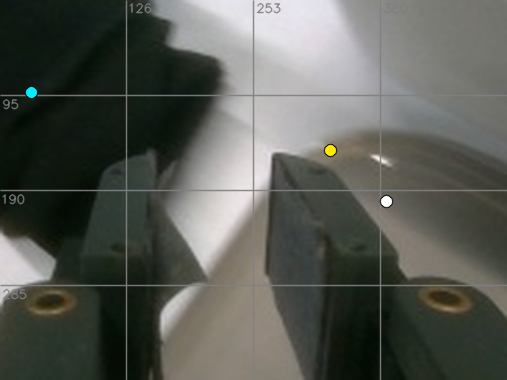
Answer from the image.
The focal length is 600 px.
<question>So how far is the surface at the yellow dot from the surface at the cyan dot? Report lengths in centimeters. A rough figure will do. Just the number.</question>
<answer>10</answer>
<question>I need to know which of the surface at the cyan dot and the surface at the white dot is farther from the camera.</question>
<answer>surface at the cyan dot</answer>
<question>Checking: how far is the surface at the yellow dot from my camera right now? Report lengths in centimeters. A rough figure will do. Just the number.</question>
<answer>17</answer>
